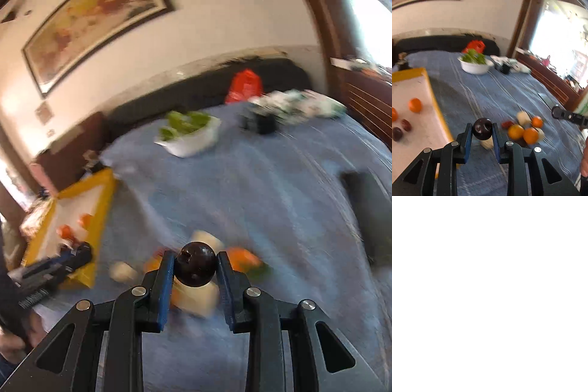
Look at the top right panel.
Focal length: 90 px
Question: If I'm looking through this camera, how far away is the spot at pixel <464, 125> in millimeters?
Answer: 183

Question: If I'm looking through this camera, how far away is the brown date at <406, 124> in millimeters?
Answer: 116

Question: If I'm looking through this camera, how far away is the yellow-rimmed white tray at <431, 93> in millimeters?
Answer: 171

